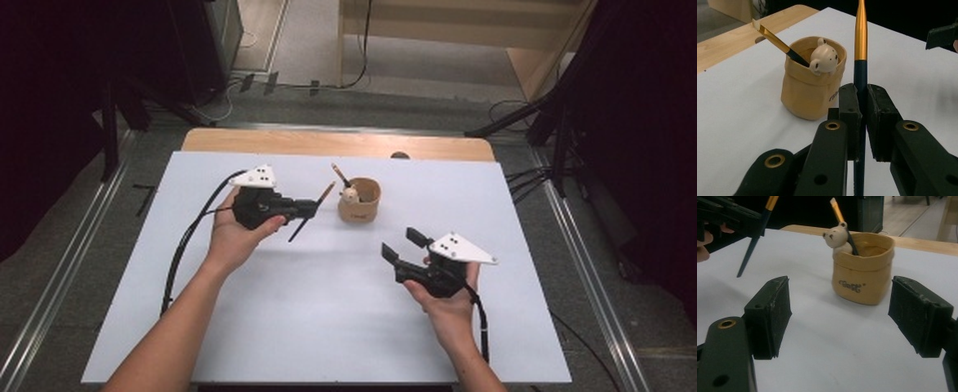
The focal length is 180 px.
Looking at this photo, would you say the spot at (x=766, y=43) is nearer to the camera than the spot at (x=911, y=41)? Yes
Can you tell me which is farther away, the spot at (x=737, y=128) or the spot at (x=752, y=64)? The spot at (x=752, y=64)
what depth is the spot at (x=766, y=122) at 227 mm
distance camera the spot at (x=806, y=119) 234 mm
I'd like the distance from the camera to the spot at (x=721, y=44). 366 mm
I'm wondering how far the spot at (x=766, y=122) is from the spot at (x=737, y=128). 32 mm
